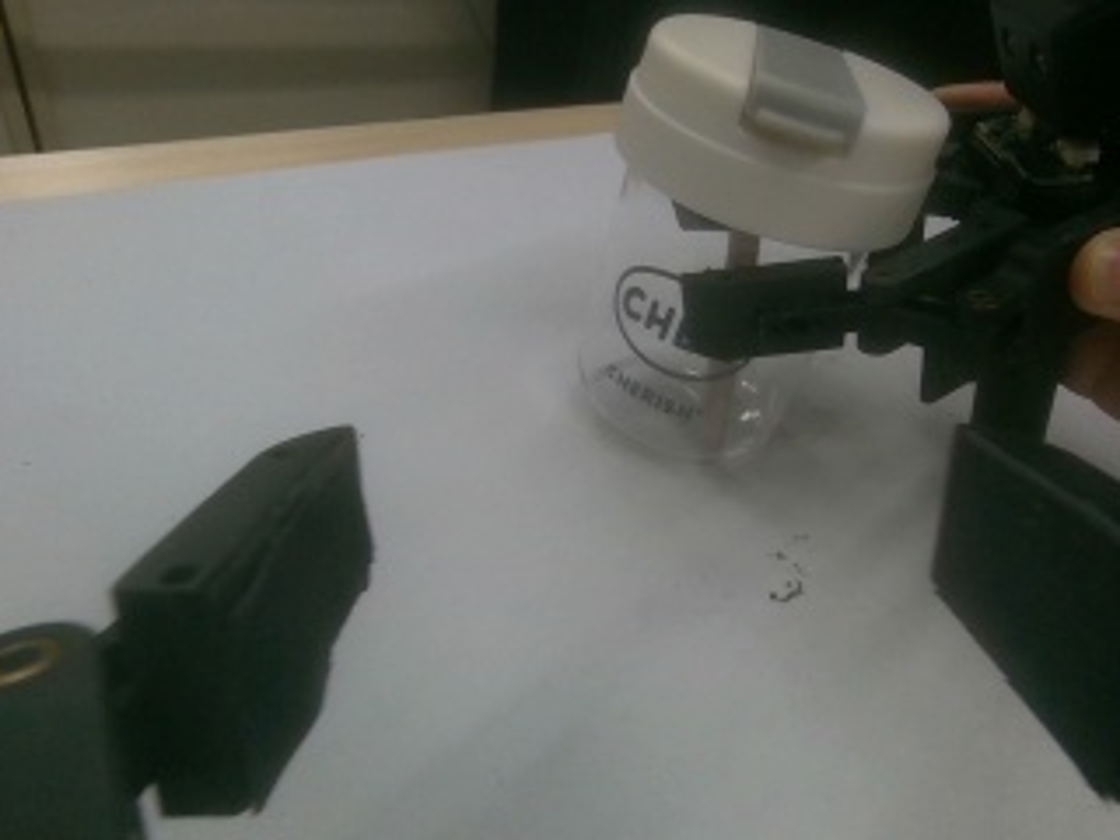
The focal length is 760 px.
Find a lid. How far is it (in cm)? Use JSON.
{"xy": [782, 131], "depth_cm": 16.3}
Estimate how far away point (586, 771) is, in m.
0.16
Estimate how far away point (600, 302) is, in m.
0.23
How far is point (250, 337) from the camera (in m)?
0.26
